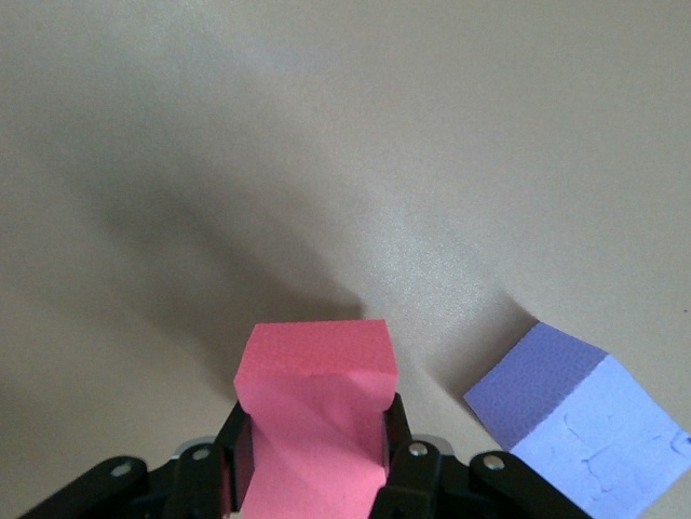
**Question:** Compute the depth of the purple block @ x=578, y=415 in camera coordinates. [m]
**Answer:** 0.168m

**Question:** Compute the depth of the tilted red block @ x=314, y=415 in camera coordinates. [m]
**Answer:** 0.138m

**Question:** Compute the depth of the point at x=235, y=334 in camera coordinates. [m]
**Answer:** 0.216m

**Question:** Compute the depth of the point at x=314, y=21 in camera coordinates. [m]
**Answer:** 0.202m

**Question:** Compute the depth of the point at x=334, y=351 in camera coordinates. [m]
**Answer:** 0.148m

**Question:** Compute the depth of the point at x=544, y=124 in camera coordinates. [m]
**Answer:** 0.214m

